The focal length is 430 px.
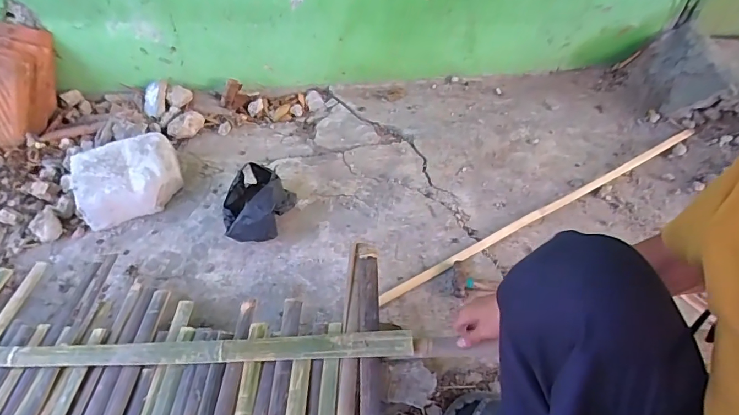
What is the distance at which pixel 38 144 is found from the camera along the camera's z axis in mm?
1218

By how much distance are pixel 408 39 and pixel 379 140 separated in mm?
310

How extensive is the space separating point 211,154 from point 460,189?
0.698 meters

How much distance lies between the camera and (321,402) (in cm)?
67.4

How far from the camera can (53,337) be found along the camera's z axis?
861mm

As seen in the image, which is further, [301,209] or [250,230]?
[301,209]

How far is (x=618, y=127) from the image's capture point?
3.959 feet

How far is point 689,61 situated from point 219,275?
1336 mm

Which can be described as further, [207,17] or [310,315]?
[207,17]

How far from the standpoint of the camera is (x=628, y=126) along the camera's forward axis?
1.206 metres

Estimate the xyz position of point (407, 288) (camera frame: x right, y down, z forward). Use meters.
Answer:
(0.078, 0.167, 0.892)

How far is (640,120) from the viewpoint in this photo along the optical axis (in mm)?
1207

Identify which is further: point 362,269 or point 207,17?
point 207,17

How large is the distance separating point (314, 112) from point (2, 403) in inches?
38.70

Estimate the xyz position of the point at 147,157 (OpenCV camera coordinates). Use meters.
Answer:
(-0.555, -0.126, 1.083)

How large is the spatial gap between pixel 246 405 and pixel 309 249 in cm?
37.6

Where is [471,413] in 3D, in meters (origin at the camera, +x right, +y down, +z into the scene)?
(0.170, 0.344, 0.721)

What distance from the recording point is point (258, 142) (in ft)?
4.142

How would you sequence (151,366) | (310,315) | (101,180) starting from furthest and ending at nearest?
(101,180), (310,315), (151,366)

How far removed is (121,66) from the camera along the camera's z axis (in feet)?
4.313

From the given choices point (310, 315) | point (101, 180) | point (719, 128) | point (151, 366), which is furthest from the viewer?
point (719, 128)

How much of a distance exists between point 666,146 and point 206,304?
1.199m

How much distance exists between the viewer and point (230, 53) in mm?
1283
